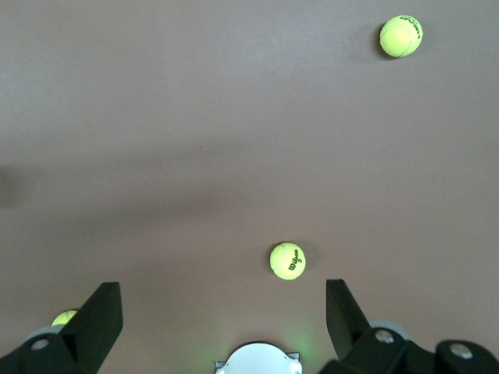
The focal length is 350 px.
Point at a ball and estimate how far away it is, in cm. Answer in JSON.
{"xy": [288, 261], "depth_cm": 64.9}
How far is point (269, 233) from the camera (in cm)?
69.7
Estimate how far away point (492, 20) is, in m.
0.612
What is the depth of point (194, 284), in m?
0.719
